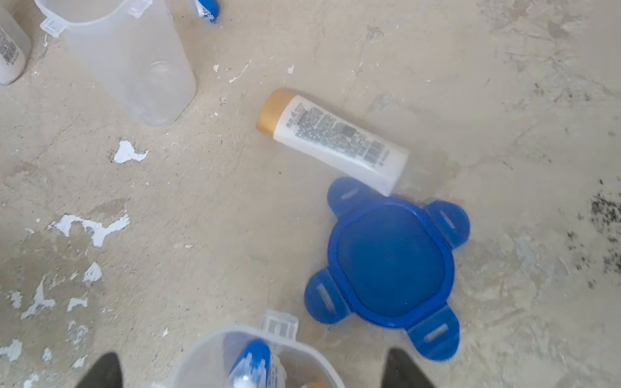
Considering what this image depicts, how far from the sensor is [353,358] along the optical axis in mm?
314

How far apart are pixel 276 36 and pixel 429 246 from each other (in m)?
0.221

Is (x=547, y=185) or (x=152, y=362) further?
(x=547, y=185)

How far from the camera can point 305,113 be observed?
1.136ft

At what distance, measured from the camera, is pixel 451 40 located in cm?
39.8

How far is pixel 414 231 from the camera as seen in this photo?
0.333 m

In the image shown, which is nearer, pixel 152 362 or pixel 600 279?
pixel 152 362

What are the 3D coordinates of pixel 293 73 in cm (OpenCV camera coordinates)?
(-1.7, -10.4, 38.8)

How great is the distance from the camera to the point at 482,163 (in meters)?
0.359

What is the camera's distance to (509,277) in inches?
13.05

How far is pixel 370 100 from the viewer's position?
37.8cm

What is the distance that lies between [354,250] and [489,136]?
14.2 cm

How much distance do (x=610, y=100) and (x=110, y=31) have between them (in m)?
0.385

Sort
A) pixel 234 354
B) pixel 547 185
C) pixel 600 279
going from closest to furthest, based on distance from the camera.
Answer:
pixel 234 354 → pixel 600 279 → pixel 547 185

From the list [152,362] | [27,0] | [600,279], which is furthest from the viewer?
[27,0]

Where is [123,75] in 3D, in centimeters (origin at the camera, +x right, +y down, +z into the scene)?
(-13.8, -8.1, 29.2)

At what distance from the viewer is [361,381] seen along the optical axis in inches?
12.18

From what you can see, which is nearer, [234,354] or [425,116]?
[234,354]

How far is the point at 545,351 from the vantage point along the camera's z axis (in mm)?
317

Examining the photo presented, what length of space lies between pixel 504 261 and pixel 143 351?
0.861ft

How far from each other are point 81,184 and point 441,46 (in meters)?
0.339

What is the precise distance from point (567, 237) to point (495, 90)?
0.387 ft

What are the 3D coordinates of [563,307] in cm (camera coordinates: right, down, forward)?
(16.3, 6.6, 32.6)
